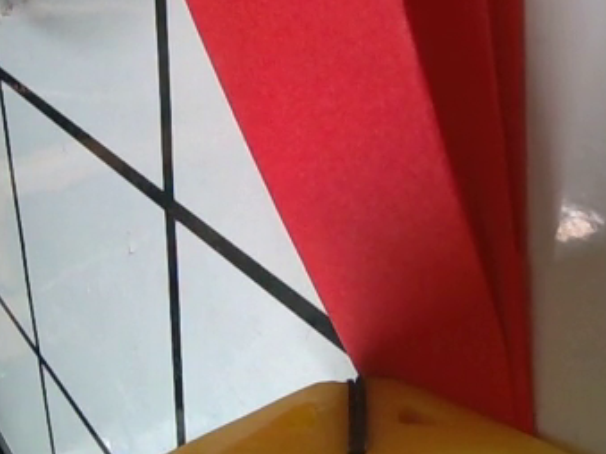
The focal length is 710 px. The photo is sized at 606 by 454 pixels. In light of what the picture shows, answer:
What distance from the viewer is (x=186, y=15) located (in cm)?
11.1

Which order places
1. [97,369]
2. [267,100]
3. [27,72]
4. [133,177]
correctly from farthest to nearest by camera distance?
[97,369] → [27,72] → [133,177] → [267,100]

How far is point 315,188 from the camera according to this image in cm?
8.4

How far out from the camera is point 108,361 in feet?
0.63

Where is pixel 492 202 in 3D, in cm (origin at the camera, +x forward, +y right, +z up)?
(6.8, 1.9, 0.2)

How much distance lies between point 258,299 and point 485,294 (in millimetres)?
54

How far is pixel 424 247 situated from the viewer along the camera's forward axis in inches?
2.94

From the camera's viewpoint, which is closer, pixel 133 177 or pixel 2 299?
pixel 133 177

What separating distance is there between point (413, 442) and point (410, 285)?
0.054 feet

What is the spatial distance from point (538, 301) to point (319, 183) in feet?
0.09

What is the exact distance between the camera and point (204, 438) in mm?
78

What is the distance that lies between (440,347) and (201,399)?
0.265 feet

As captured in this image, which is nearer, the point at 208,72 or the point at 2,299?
the point at 208,72

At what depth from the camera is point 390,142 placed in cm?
7.1

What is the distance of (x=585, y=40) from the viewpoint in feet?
0.19

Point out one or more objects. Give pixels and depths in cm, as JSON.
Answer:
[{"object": "paper", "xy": [347, 45], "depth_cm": 7.0}]

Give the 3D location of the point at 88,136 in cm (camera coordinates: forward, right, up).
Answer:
(16.0, -4.8, 2.0)

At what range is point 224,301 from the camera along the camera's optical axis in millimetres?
128
